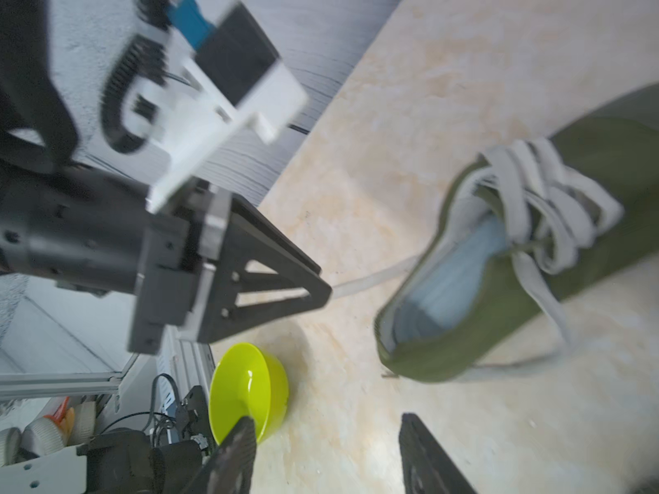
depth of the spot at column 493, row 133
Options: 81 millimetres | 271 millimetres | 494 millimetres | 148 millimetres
271 millimetres
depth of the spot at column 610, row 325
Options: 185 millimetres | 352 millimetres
185 millimetres
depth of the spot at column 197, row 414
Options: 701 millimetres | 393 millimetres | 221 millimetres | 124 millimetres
393 millimetres
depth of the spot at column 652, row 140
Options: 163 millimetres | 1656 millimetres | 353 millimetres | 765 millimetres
163 millimetres
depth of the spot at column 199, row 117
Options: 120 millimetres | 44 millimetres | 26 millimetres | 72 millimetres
120 millimetres
